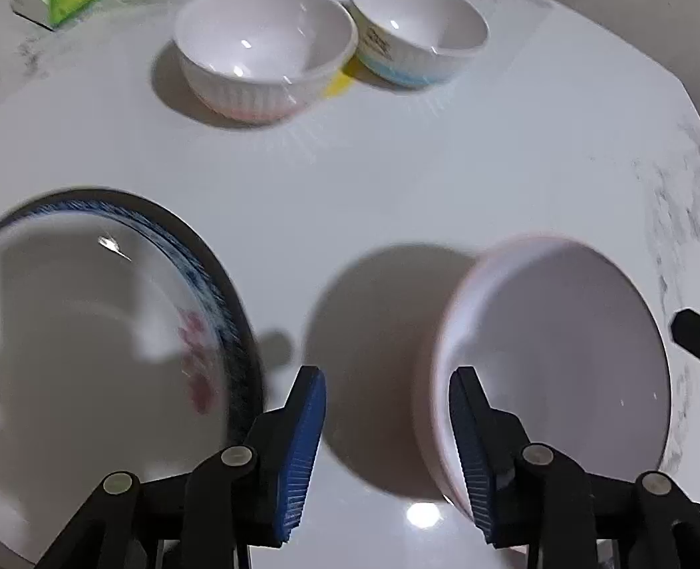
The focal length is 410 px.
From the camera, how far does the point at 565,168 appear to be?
0.32 meters

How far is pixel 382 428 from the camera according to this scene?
0.696 feet

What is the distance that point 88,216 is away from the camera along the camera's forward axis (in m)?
0.17

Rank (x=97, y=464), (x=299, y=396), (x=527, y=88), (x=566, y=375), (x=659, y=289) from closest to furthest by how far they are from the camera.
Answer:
(x=299, y=396) < (x=97, y=464) < (x=566, y=375) < (x=659, y=289) < (x=527, y=88)

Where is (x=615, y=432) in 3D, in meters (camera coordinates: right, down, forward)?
(0.144, 0.084, 0.181)

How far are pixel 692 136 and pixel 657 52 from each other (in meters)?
1.05

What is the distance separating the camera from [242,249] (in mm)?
227

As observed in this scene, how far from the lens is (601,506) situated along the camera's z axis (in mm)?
61

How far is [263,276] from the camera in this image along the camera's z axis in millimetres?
224

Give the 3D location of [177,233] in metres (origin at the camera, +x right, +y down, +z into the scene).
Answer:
(-0.086, -0.024, 0.190)

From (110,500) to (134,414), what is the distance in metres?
0.13

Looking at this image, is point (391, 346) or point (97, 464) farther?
point (391, 346)

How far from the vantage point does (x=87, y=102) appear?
9.11 inches

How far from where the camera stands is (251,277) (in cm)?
22.3

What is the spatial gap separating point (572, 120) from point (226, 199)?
34.2 cm

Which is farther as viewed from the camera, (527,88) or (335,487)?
(527,88)

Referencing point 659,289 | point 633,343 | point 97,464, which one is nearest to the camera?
point 97,464

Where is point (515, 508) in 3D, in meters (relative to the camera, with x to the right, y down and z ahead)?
(0.031, 0.044, 0.067)

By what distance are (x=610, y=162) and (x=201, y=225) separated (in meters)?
0.38

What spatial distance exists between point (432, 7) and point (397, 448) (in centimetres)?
34.2

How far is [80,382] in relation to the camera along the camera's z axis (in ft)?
0.57

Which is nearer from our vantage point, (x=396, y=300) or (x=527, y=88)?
(x=396, y=300)

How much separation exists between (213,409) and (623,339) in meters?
0.21
